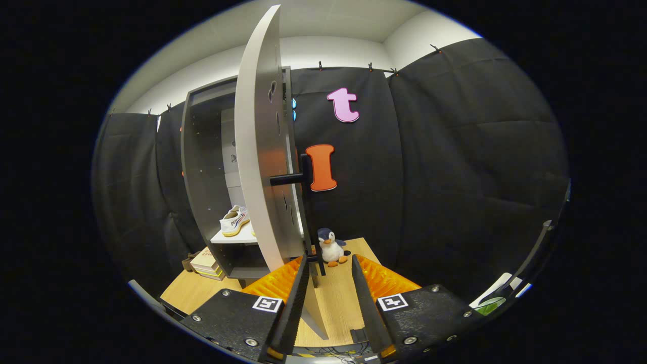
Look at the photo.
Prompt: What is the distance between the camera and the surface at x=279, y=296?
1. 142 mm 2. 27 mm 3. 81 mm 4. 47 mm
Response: 3

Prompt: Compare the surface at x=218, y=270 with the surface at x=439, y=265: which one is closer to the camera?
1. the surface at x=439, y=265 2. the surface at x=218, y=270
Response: 2

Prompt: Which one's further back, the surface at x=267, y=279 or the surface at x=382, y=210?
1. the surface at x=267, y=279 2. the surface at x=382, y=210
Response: 2

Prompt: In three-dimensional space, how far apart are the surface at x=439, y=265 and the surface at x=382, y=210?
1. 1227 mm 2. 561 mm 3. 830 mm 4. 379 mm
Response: 2

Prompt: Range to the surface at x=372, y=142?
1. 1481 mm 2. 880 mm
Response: 2

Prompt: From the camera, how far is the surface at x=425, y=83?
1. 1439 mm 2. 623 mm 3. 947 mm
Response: 2

